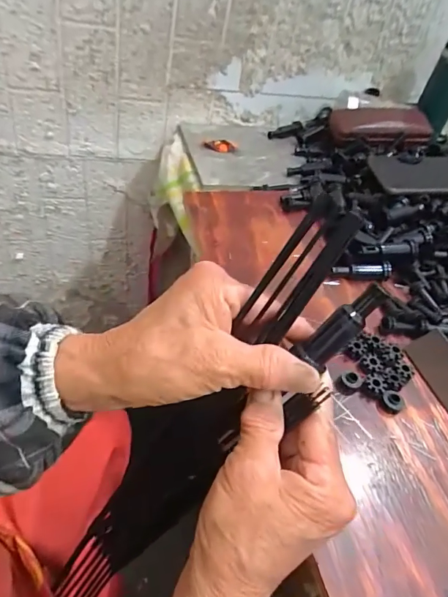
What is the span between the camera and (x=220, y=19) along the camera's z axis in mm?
624

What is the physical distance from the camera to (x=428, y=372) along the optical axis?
0.399m

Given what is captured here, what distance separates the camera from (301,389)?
0.768 ft

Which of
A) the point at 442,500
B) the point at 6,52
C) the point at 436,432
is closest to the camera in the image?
the point at 442,500

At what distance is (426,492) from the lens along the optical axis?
321 millimetres

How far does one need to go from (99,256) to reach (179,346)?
73.9cm

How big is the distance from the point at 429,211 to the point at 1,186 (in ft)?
2.266

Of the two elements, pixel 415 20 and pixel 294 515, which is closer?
pixel 294 515

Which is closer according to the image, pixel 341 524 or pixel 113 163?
pixel 341 524

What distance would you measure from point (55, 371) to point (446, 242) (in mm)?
478

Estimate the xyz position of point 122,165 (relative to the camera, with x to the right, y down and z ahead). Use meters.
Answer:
(-0.184, -0.241, 0.762)

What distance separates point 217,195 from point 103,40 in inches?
11.65

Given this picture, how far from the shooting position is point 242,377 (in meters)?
0.224

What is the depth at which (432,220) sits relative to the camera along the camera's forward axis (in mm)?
546

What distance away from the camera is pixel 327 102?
757 mm

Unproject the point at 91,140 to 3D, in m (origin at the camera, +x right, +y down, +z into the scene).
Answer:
(-0.225, -0.269, 0.715)

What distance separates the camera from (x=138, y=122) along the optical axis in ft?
2.342

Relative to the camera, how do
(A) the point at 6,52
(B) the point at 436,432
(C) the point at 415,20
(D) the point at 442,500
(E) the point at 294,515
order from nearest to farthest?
(E) the point at 294,515 < (D) the point at 442,500 < (B) the point at 436,432 < (A) the point at 6,52 < (C) the point at 415,20

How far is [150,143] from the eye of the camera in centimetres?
74.4

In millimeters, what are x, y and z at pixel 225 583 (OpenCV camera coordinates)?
(1, 136, 200)

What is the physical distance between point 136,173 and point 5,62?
255mm

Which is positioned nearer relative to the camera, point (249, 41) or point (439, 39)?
point (249, 41)

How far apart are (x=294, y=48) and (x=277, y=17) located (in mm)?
60
